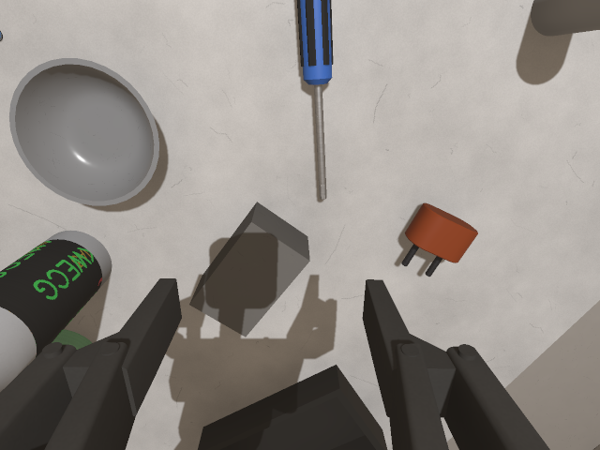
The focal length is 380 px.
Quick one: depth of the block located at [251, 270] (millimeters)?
232mm
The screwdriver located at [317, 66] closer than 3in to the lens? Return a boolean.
false
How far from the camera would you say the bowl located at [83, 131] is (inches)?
9.1in
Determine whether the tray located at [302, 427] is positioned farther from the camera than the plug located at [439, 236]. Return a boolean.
true
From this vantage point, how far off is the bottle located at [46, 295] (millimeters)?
204mm
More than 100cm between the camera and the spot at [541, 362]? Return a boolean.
true
